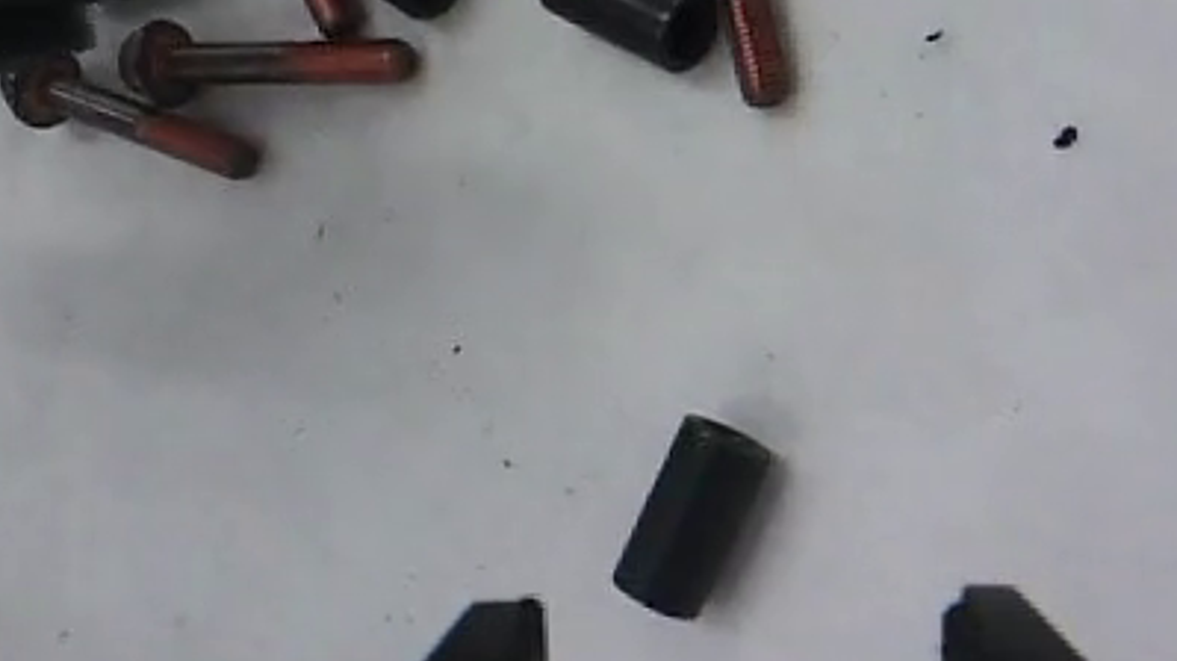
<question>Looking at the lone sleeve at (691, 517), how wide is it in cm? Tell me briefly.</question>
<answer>About 2.1 cm across.</answer>
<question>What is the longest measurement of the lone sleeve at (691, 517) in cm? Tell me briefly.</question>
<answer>About 3.6 cm.</answer>
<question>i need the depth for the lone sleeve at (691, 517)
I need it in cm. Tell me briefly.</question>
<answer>Approximately 26.0 cm.</answer>
